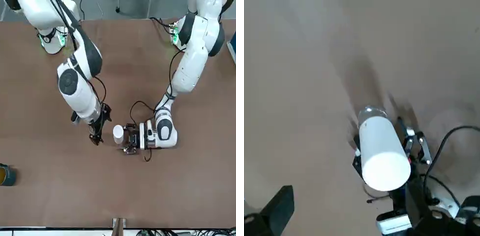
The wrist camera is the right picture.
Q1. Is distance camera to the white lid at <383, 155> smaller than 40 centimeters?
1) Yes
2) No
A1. 1)

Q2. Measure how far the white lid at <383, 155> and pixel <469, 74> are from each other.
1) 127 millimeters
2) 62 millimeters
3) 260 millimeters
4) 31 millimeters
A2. 3)

